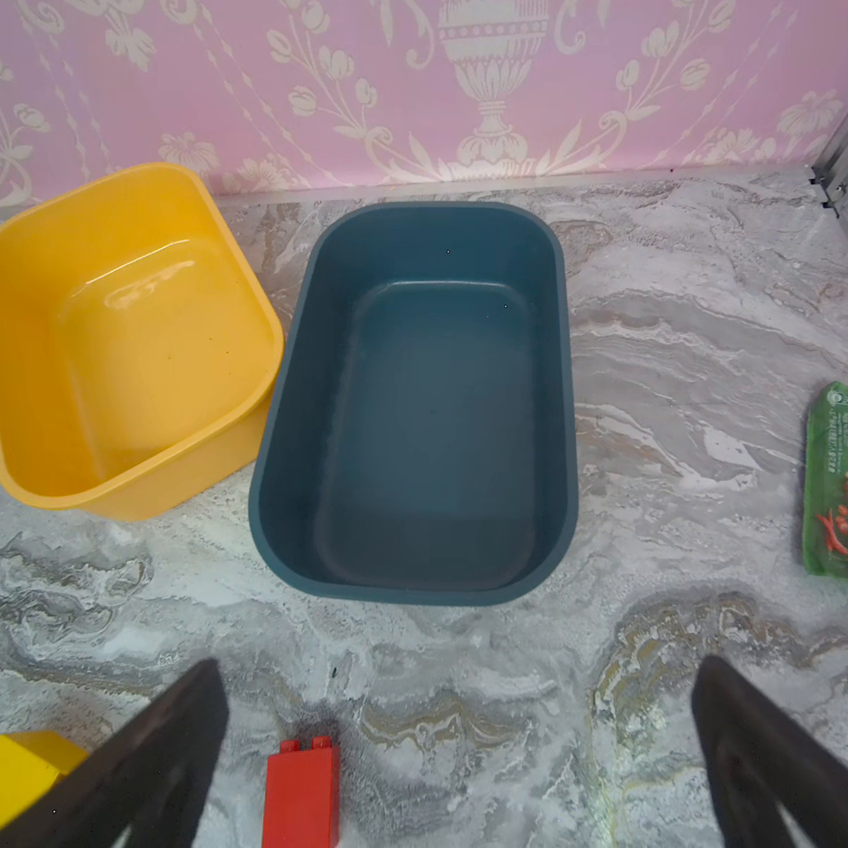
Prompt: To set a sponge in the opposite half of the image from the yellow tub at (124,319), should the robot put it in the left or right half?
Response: right

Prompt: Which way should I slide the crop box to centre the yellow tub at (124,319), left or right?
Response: left

